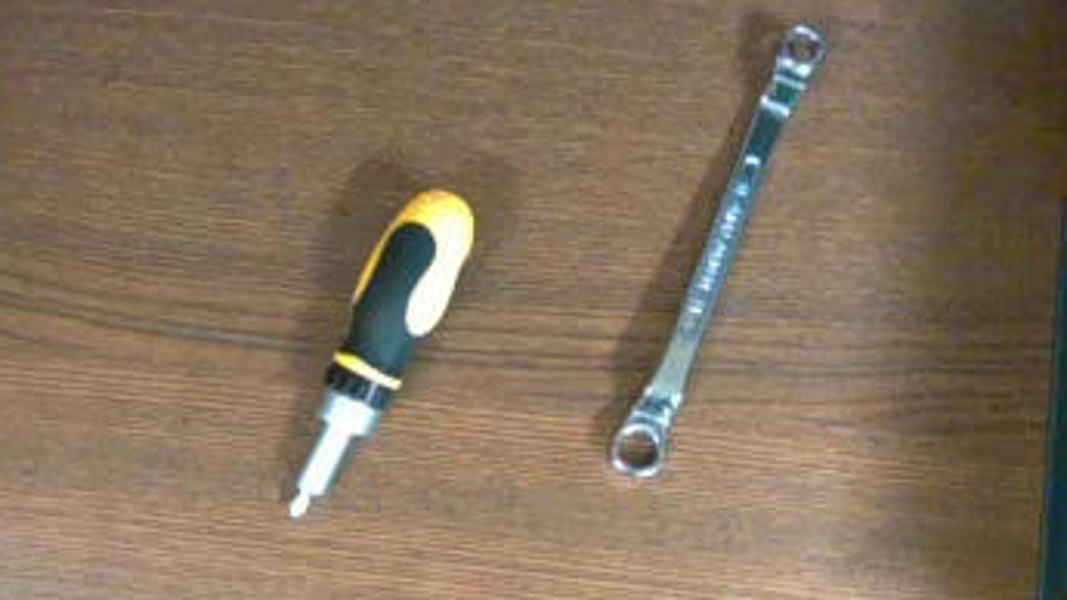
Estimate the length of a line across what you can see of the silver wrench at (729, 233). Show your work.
Physical size ≈ 16.8 cm
Edges: (628, 474), (814, 32)
Size in pixels = sqrt((814 - 628)^2 + (474 - 32)^2) = 480 px
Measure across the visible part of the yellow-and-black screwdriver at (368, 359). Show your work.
Physical size ≈ 12.2 cm
Edges: (291, 515), (452, 192)
Size in pixels = sqrt((452 - 291)^2 + (515 - 192)^2) = 361 px
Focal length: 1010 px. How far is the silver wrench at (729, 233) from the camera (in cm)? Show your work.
Distance = focal length * physical size / size in pixels = 1010 * 16.8 / 480 = 35.4 cm
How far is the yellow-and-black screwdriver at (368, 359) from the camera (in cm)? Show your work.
Distance = focal length * physical size / size in pixels = 1010 * 12.2 / 361 = 34.1 cm
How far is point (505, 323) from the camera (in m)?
0.354
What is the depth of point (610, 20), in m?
0.360
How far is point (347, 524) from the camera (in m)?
0.350
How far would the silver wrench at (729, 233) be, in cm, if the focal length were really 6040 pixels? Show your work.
Distance = focal length * physical size / size in pixels = 6040 * 16.8 / 480 = 211.4 cm
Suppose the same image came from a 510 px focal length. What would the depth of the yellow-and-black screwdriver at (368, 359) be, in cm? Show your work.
Distance = focal length * physical size / size in pixels = 510 * 12.2 / 361 = 17.2 cm
